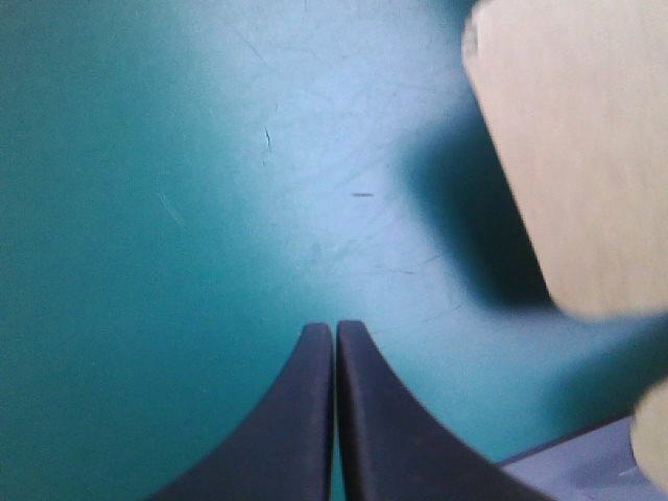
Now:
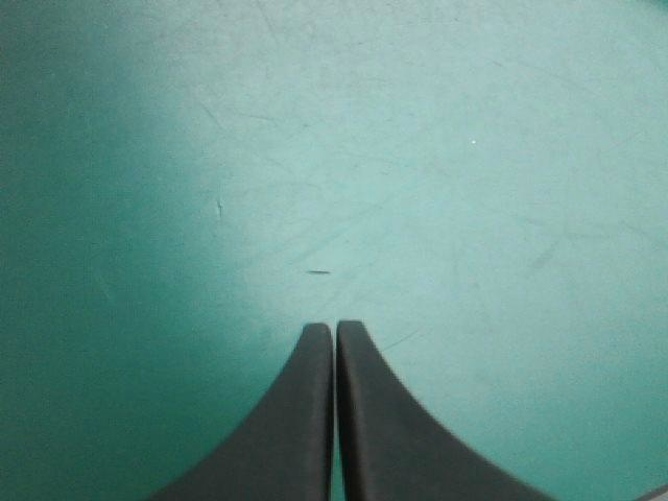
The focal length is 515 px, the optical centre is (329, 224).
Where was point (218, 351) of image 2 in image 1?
[273, 266]
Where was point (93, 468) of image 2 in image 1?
[171, 365]
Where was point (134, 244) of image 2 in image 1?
[193, 172]
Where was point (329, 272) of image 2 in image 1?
[372, 195]
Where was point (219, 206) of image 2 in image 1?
[268, 135]
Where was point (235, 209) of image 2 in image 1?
[282, 138]
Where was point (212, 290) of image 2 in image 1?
[265, 212]
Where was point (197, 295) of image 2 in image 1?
[252, 217]
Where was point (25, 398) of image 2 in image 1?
[109, 306]
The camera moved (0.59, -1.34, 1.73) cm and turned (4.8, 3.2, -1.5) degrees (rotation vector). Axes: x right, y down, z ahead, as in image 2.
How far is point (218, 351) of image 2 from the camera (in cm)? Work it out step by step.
In image 1: (273, 266)
Lens distortion: small
Without the rotation = (273, 266) rotated by (-4.8, -3.2, 1.5) degrees = (241, 308)
Disparity in y = 308 - 351 = -43 px
Pixels from centre = 308 - 224 = 84 px
Depth = (focal length * move down - pixels from centre * move ahead) / disparity = (515 * (-1.34) - 84 * 1.73) / (-43) = (-690.1 - 145.32) / (-43) = -835.42 / (-43) = 19.4 cm
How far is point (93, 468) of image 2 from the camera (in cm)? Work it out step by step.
In image 1: (171, 365)
Lens distortion: small
Without the rotation = (171, 365) rotated by (-4.8, -3.2, 1.5) degrees = (130, 411)
Disparity in y = 411 - 468 = -57 px
Pixels from centre = 411 - 224 = 187 px
Depth = (focal length * move down - pixels from centre * move ahead) / disparity = (515 * (-1.34) - 187 * 1.73) / (-57) = (-690.1 - 323.51) / (-57) = -1013.61 / (-57) = 17.8 cm
